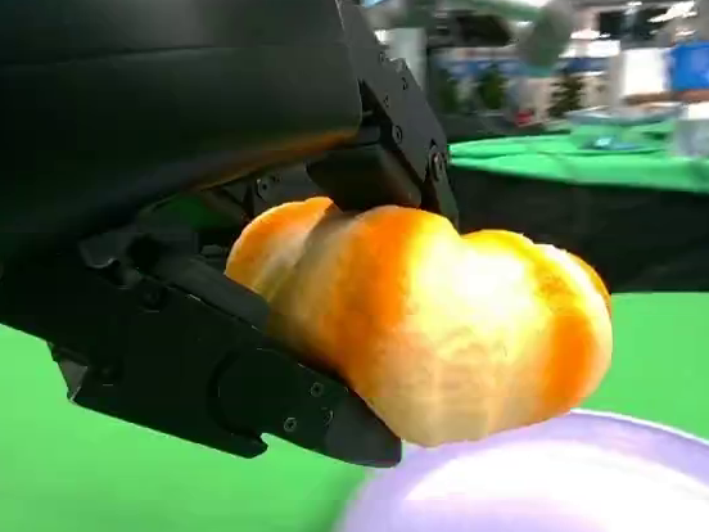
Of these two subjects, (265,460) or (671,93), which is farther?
(671,93)

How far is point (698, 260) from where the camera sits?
76.8 cm

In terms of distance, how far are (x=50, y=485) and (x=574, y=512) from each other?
0.845 feet

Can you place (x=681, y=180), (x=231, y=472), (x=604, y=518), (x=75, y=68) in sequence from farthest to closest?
(x=681, y=180) → (x=231, y=472) → (x=604, y=518) → (x=75, y=68)

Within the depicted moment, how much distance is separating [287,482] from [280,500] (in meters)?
0.012

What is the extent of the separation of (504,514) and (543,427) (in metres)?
0.059

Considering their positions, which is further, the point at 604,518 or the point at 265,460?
the point at 265,460

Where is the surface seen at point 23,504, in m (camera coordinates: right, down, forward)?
(-0.162, 0.117, 0.249)

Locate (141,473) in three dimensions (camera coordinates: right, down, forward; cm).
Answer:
(-11.2, 11.0, 26.6)

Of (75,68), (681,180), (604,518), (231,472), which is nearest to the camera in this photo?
(75,68)

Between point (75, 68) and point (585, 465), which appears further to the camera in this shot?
point (585, 465)

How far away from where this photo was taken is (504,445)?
255 mm

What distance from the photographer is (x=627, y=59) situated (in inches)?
46.06

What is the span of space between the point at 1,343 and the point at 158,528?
12.26 inches

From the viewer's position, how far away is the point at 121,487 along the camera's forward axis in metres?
0.256

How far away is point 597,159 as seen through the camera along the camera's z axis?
78.8 centimetres

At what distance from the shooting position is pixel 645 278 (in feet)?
2.592

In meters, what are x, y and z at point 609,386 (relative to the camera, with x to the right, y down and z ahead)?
(0.165, 0.078, 0.319)

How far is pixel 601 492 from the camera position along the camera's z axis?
0.733 ft

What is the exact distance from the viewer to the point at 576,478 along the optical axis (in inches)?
9.13

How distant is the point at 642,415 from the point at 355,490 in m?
0.175

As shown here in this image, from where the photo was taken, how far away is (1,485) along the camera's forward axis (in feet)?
0.865

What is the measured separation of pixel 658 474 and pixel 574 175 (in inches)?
24.65
